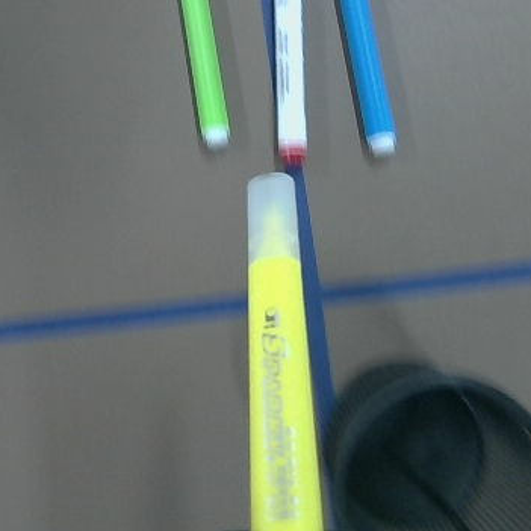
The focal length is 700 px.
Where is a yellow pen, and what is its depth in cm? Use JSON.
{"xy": [285, 465], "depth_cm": 17.7}
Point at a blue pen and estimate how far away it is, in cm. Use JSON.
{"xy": [354, 3], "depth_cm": 38.8}
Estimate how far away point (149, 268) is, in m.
0.39
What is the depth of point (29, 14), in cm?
41.1
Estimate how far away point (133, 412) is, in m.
0.38
